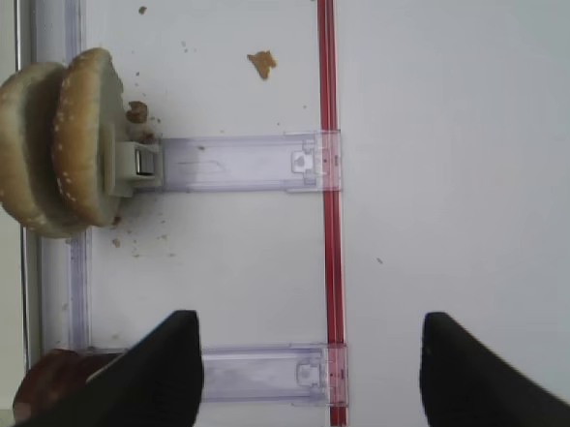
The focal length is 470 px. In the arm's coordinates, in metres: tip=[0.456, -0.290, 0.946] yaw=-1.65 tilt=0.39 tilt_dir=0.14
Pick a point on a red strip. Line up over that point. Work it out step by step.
Red strip: at (334, 286)
Where the gripper would land: (334, 269)
Offset right in the picture ≈ 0.000 m
Offset up in the picture ≈ -0.011 m
Picture right, in the arm's axes = (cos(yaw), sin(yaw)) = (cos(-1.65), sin(-1.65)) = (-0.079, -0.997)
Picture up, in the arm's axes = (-sin(yaw), cos(yaw)) = (0.997, -0.079)
Move = offset right × picture right + offset up × picture up = 0.000 × (-0.079, -0.997) + (-0.011) × (0.997, -0.079) = (-0.011, 0.001) m
Target = tip + move = (0.456, -0.290) + (-0.011, 0.001) = (0.445, -0.289) m
Distance to move = √((-0.011)² + 0.001²) = 0.011 m
Lined up to begin with (within 0.02 m)? 0.011 < 0.02, so yes
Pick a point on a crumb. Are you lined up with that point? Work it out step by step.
Crumb: at (263, 60)
Where the gripper would land: (334, 269)
Offset right in the picture ≈ -0.047 m
Offset up in the picture ≈ 0.134 m
Picture right, in the arm's axes = (cos(yaw), sin(yaw)) = (cos(-1.65), sin(-1.65)) = (-0.079, -0.997)
Picture up, in the arm's axes = (-sin(yaw), cos(yaw)) = (0.997, -0.079)
Move = offset right × picture right + offset up × picture up = -0.047 × (-0.079, -0.997) + 0.134 × (0.997, -0.079) = (0.137, 0.036) m
Target = tip + move = (0.456, -0.290) + (0.137, 0.036) = (0.593, -0.254) m
Distance to move = √(0.137² + 0.036²) = 0.142 m
Lined up (within 0.02 m)? 0.142 ≥ 0.02, so no
